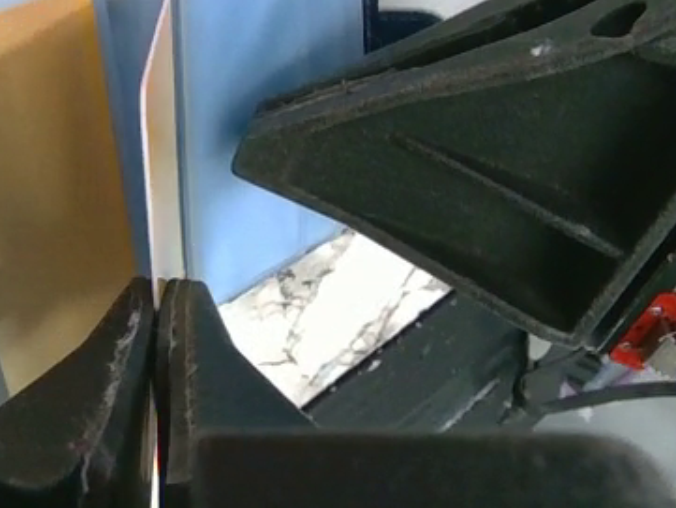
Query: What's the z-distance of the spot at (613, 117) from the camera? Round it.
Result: The z-distance from the camera to the spot at (613, 117) is 16 cm.
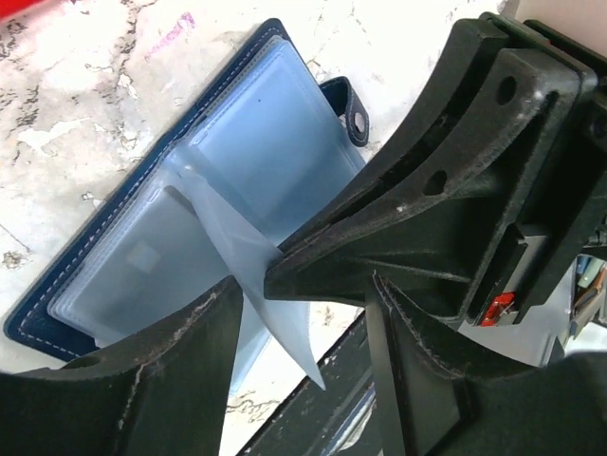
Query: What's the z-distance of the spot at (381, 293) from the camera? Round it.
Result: The z-distance from the camera to the spot at (381, 293) is 12 cm.
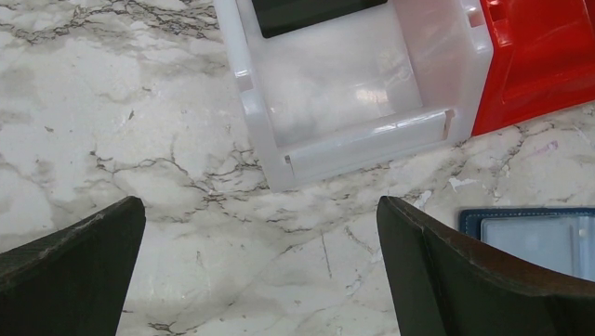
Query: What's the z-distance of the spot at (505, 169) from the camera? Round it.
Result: The z-distance from the camera to the spot at (505, 169) is 27 cm.
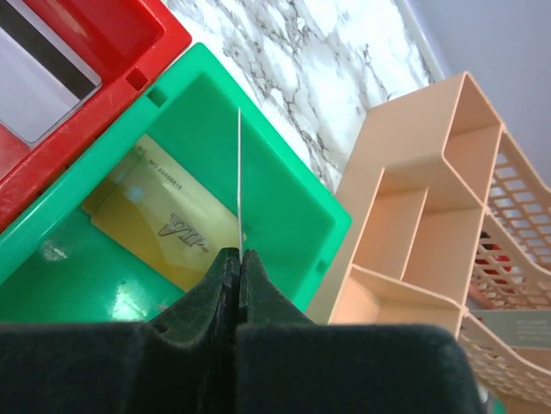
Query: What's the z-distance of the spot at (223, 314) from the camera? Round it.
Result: The z-distance from the camera to the spot at (223, 314) is 8 cm.
